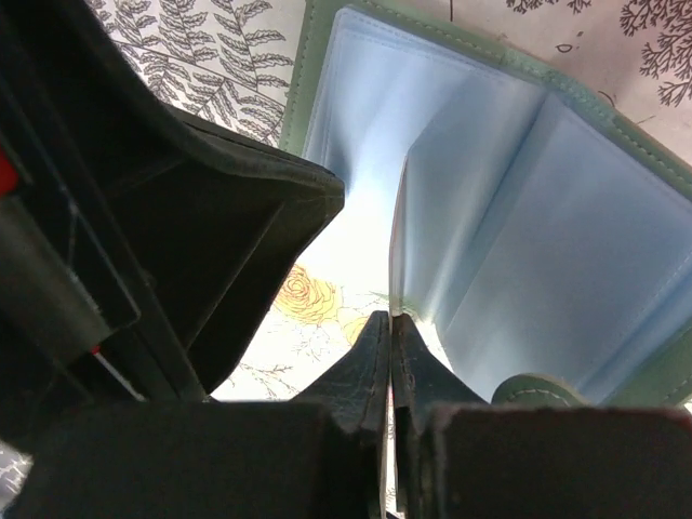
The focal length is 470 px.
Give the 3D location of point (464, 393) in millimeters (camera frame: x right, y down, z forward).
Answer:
(21, 24, 82)

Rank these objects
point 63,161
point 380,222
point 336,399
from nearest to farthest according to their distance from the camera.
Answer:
point 63,161 < point 336,399 < point 380,222

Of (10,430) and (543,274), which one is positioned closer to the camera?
(10,430)

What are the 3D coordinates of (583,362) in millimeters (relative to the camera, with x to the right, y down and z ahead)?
(60, 26, 111)

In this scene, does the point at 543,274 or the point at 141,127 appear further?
the point at 543,274

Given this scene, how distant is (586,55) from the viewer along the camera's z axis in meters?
0.12

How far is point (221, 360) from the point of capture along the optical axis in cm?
12.1

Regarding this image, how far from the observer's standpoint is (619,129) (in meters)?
0.12

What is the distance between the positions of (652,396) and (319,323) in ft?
0.48

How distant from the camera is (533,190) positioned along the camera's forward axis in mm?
132

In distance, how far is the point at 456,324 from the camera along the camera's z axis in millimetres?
163

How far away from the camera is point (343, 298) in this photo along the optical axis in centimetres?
20.5

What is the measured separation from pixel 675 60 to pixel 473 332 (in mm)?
98

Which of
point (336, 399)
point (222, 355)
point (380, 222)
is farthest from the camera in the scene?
point (380, 222)

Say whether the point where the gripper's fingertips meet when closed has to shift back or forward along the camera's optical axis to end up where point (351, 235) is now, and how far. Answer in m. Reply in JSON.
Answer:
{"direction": "forward", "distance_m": 0.035}

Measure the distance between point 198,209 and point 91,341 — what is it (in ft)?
0.13

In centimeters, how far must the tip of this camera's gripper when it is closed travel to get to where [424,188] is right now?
4.6

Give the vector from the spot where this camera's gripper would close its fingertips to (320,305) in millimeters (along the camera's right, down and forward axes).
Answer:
(-26, 1, 63)

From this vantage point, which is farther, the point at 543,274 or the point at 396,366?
the point at 543,274

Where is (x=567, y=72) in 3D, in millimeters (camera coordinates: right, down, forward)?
(63, -53, 128)

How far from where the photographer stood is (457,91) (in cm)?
13.6

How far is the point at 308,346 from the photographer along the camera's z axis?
229 mm

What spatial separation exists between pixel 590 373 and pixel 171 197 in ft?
0.34

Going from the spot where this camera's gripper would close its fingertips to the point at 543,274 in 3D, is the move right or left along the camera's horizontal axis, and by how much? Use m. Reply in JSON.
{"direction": "right", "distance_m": 0.041}

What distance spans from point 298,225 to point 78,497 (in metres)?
0.11

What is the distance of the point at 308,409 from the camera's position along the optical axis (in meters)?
0.03

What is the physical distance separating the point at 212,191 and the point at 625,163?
96 mm
